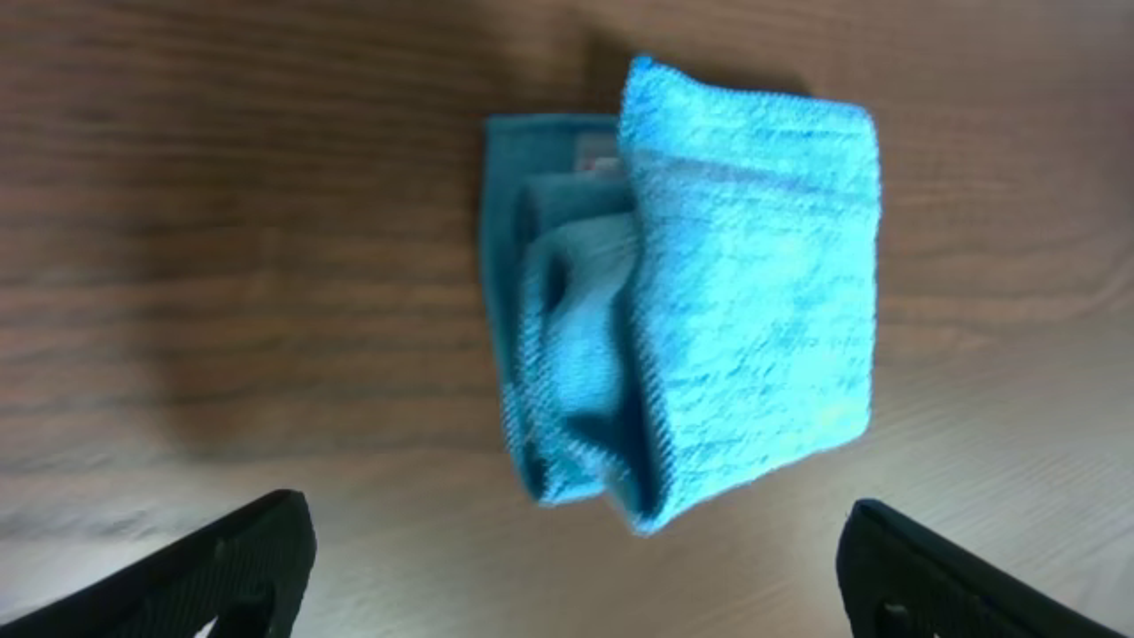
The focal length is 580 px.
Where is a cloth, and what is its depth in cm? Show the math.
Location: (679, 263)
Edges: (666, 521), (686, 76)
Size in pixels = √((686 - 666)² + (521 - 76)²) = 445 px
True size ≈ 12.9 cm
Distance = focal length × true size / size in pixels = 580 × 12.9 / 445 = 16.8 cm
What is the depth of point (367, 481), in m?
0.165
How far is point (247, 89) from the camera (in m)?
0.150
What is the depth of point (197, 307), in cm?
14.6
